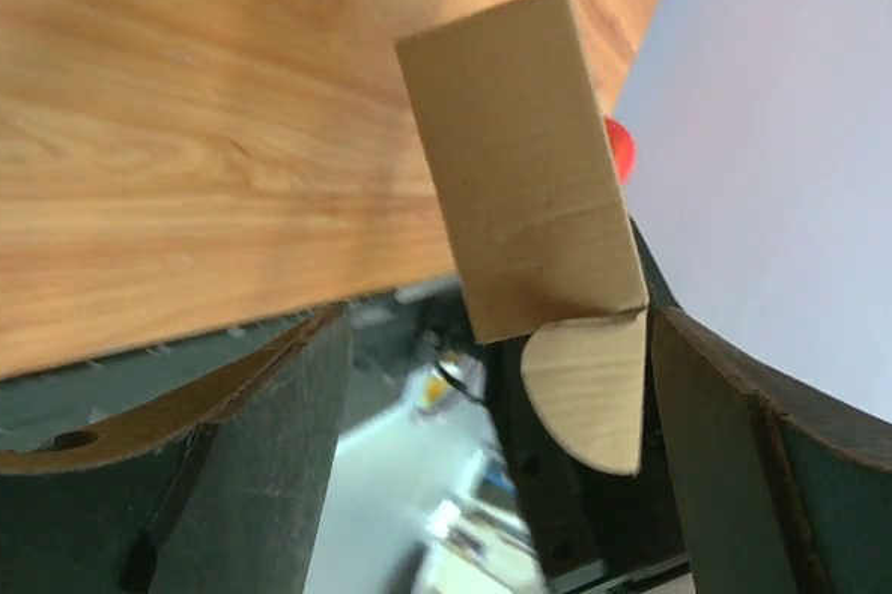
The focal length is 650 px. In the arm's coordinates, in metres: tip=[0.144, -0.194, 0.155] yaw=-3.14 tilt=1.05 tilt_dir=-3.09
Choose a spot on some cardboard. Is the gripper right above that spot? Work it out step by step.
Cardboard: at (501, 93)
Going straight down, the gripper lands at: (70, 105)
Offset right in the image ≈ 0.058 m
Offset up in the image ≈ 0.014 m
Image right, in the arm's axes = (cos(yaw), sin(yaw)) = (cos(-3.14), sin(-3.14)) = (-1.000, -0.002)
Image up, in the arm's axes = (-sin(yaw), cos(yaw)) = (0.002, -1.000)
Move = offset right × image right + offset up × image up = 0.058 × (-1.000, -0.002) + 0.014 × (0.002, -1.000) = (-0.058, -0.014) m
Target = tip + move = (0.144, -0.194) + (-0.058, -0.014) = (0.086, -0.208) m
Length of the move = √((-0.058)² + (-0.014)²) = 0.060 m
Lined up (within 0.02 m)? 0.060 ≥ 0.02, so no
